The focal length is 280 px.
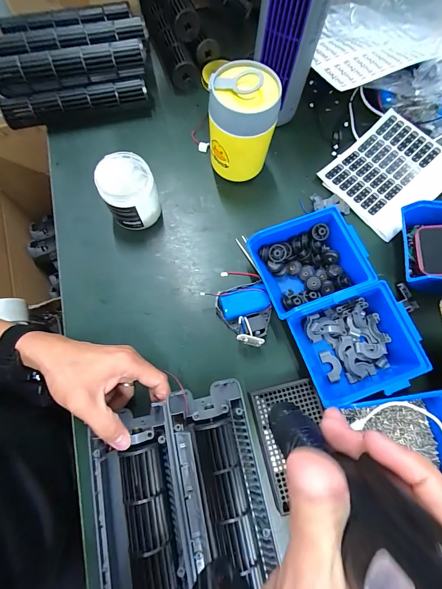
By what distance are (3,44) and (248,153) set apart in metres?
0.428

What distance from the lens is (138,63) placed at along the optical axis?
1.497 ft

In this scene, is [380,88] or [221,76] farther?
[380,88]

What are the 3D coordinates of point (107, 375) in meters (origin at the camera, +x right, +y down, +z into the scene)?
(-0.120, 0.086, 0.299)

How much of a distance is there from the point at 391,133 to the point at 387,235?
0.195m

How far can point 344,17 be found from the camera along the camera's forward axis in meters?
0.475

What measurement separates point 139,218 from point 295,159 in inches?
11.24

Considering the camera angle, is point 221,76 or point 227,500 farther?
point 221,76

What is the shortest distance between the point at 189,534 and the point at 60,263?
36.7 centimetres

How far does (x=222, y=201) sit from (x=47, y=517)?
0.491 m

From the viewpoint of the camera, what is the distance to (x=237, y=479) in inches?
11.55

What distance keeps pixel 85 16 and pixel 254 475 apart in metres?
0.743

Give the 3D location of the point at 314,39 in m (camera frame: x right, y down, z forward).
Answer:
(0.124, -0.339, 0.373)

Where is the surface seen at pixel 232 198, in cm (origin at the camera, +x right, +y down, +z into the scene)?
(1.9, -15.7, 46.1)

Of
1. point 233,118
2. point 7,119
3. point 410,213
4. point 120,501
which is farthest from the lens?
point 7,119

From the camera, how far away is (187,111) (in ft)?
1.680

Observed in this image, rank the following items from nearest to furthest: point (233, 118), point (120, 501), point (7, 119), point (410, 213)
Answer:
point (120, 501) → point (233, 118) → point (410, 213) → point (7, 119)

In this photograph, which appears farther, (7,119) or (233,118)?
(7,119)

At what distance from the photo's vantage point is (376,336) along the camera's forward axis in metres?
0.377

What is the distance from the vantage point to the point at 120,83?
1.519 ft

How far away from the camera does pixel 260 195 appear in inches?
18.29

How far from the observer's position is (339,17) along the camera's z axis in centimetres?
47.7

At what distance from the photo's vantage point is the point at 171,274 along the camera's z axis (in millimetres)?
416
